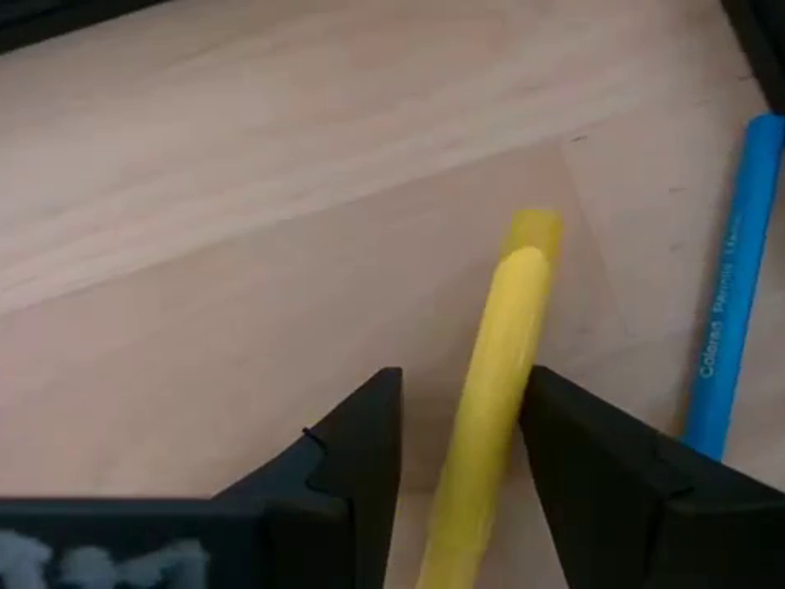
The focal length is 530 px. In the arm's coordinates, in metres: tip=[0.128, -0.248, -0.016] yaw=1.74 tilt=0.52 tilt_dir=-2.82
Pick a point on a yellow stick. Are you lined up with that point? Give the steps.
Yellow stick: pixel (514, 311)
Where the gripper would land: (460, 384)
Offset right in the picture: about 0.009 m
Offset up in the picture: about 0.013 m
Picture right, in the arm's axes = (cos(yaw), sin(yaw)) = (cos(1.74), sin(1.74)) = (-0.168, 0.986)
Picture up, in the arm's axes = (-sin(yaw), cos(yaw)) = (-0.986, -0.168)
Move = offset right * picture right + offset up * picture up = 0.009 * (-0.168, 0.986) + 0.013 * (-0.986, -0.168) = (-0.014, 0.007) m
Goal = tip + move = (0.128, -0.248) + (-0.014, 0.007) = (0.114, -0.241) m
Length of the move = sqrt((-0.014)^2 + 0.007^2) = 0.016 m
Lined up (within 0.02 m)? 0.016 < 0.02, so yes
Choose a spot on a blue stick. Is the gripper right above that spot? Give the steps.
Blue stick: pixel (764, 136)
Where the gripper would land: (460, 384)
Offset right in the picture: about 0.062 m
Offset up in the picture: about 0.050 m
Picture right, in the arm's axes = (cos(yaw), sin(yaw)) = (cos(1.74), sin(1.74)) = (-0.168, 0.986)
Picture up, in the arm's axes = (-sin(yaw), cos(yaw)) = (-0.986, -0.168)
Move = offset right * picture right + offset up * picture up = 0.062 * (-0.168, 0.986) + 0.050 * (-0.986, -0.168) = (-0.060, 0.053) m
Goal = tip + move = (0.128, -0.248) + (-0.060, 0.053) = (0.068, -0.195) m
Length of the move = sqrt((-0.060)^2 + 0.053^2) = 0.080 m
Lined up (within 0.02 m)? 0.080 >= 0.02, so no
